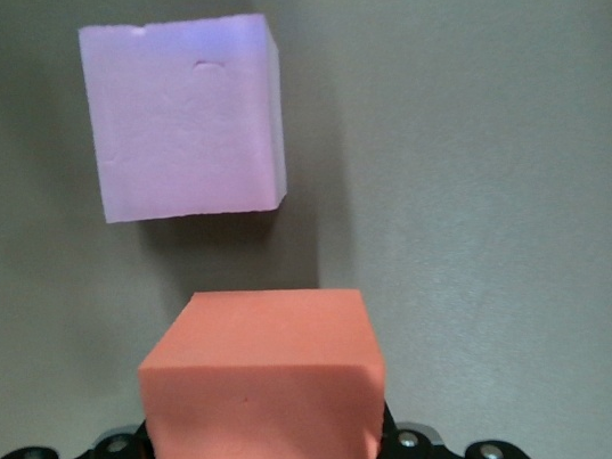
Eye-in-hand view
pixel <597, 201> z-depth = 19.8 cm
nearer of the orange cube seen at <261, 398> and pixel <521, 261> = The orange cube seen at <261, 398>
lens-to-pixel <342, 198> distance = 20.5 cm
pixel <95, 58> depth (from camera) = 14.0 cm
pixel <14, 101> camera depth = 20.3 cm
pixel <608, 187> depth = 19.7 cm
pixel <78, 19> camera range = 19.5 cm
